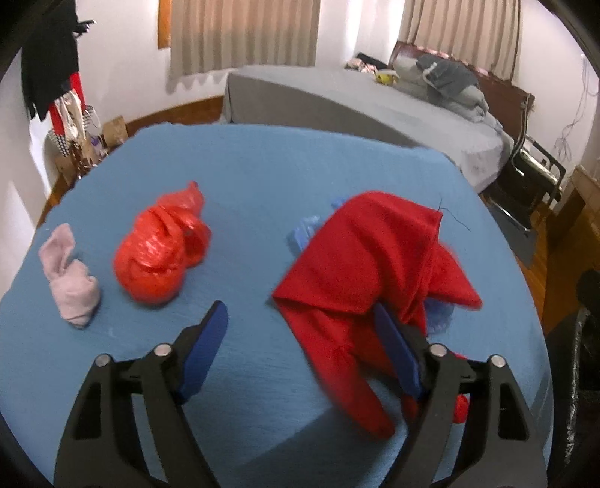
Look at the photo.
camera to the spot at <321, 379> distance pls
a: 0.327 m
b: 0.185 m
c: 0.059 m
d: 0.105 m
d
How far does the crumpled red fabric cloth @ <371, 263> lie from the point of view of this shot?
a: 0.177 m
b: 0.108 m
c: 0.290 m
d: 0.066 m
b
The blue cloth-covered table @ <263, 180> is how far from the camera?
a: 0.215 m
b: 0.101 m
a
